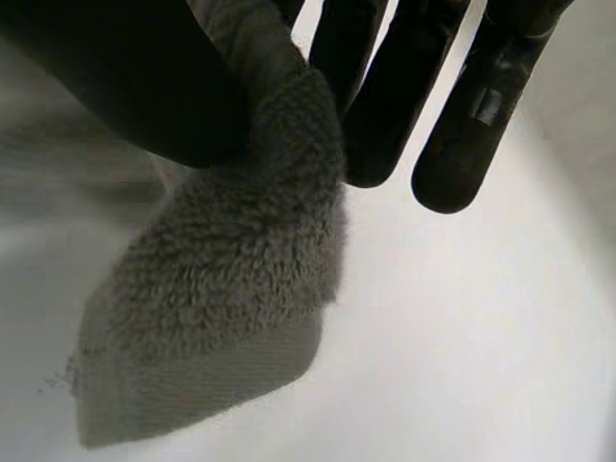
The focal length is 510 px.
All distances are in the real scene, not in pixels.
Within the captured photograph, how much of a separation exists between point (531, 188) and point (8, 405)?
54.1 cm

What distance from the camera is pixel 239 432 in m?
0.24

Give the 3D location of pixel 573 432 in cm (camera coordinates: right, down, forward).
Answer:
(22.0, 16.7, 43.9)

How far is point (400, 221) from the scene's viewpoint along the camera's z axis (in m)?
0.39

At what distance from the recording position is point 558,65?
552 mm

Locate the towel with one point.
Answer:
(218, 306)

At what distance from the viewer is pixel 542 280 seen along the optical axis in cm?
50.5

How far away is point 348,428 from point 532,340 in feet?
0.78

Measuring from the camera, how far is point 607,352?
21.42 inches

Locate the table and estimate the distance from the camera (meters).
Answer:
(463, 384), 0.363 meters

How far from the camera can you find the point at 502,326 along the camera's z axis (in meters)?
0.42

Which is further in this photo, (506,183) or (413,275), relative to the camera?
(506,183)

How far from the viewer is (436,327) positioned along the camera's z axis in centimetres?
36.8

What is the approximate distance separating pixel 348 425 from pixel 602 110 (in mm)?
456

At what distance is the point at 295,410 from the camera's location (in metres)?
0.27

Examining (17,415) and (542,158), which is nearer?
(17,415)

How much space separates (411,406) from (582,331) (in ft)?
0.95

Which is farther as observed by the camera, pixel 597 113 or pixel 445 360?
pixel 597 113

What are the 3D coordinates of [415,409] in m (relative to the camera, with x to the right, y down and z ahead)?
(0.066, 0.109, 0.323)
